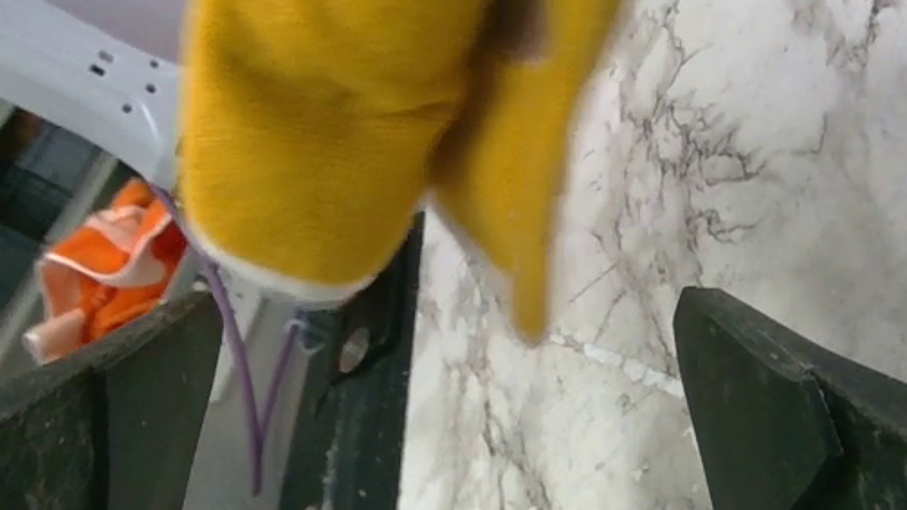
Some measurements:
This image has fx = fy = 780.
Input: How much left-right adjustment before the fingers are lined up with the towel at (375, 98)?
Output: Left by 1.3 centimetres
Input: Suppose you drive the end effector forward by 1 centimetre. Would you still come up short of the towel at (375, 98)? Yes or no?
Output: Yes
